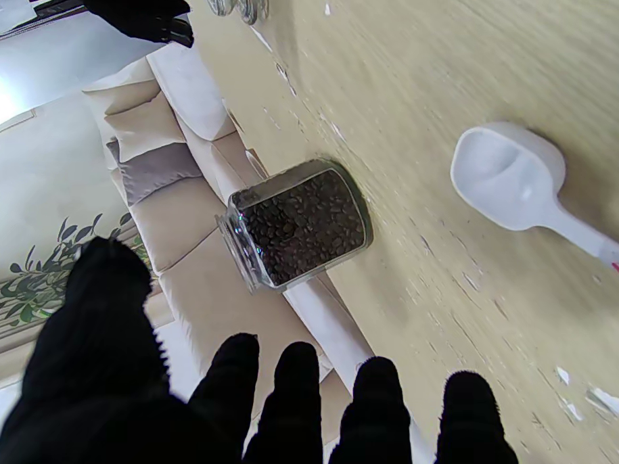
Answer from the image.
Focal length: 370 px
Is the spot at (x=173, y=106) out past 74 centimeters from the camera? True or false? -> True
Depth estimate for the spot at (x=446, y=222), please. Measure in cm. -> Around 26.1 centimeters
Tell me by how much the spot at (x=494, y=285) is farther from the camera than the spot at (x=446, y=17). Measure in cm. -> Around 6.1 centimeters
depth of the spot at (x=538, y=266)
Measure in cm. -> Around 20.0 centimeters
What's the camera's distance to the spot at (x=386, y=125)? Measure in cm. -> Around 27.6 centimeters
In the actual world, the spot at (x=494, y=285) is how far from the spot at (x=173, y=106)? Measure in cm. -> Around 103.1 centimeters
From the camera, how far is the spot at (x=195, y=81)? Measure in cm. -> Around 106.5 centimeters
